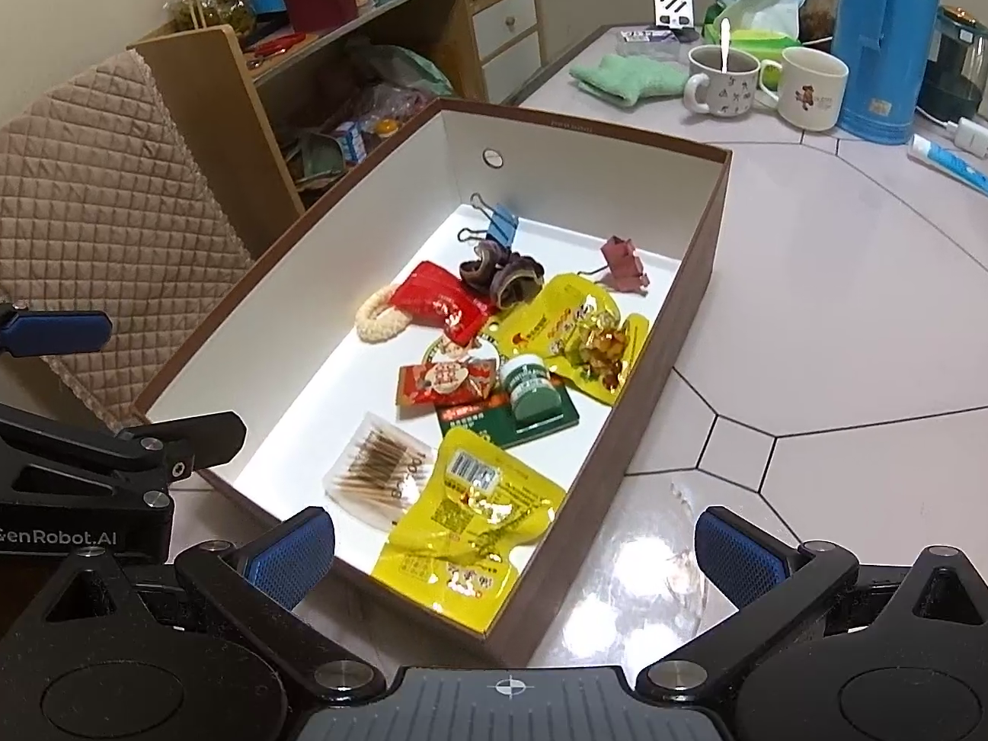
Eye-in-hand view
narrower than 20 mm, the red wrapper at 433,296?
Answer: no
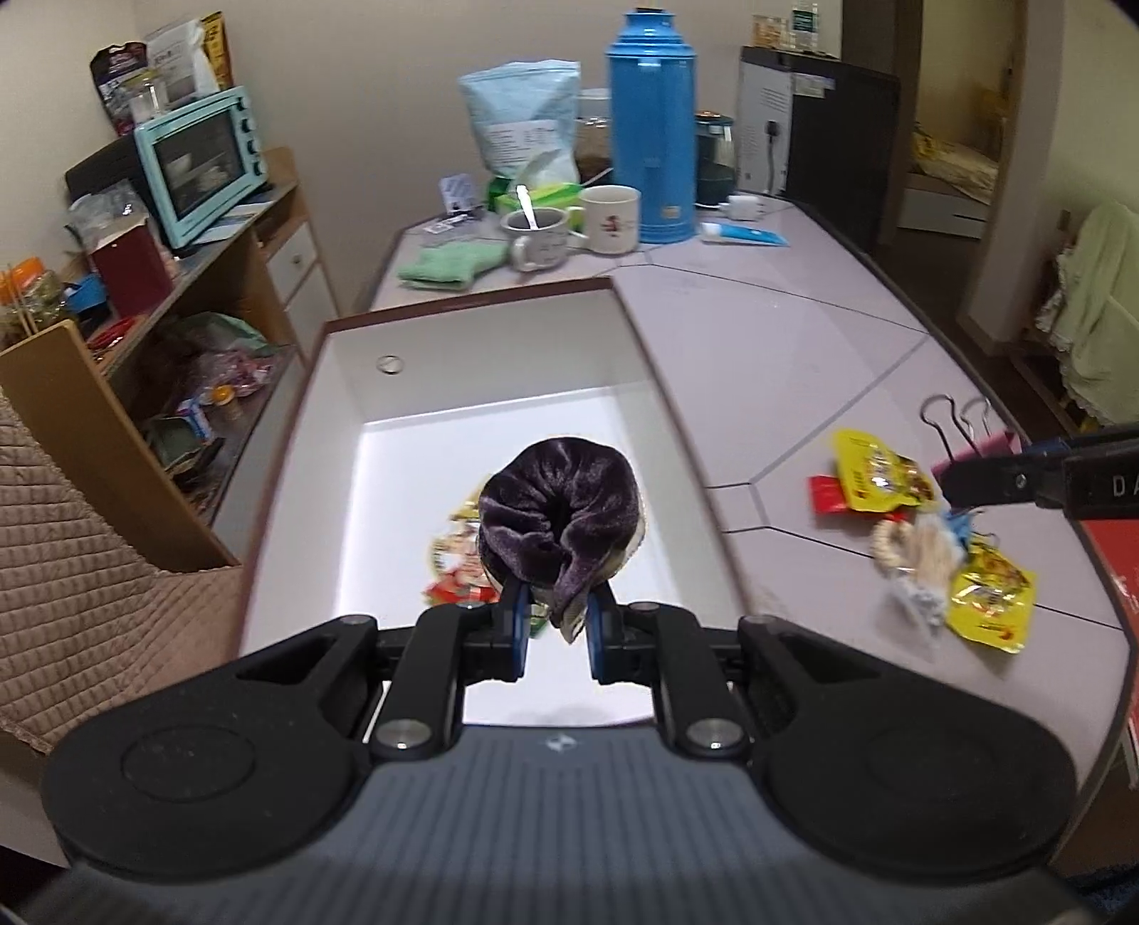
narrower than 70 mm, the purple velvet scrunchie?
Answer: yes
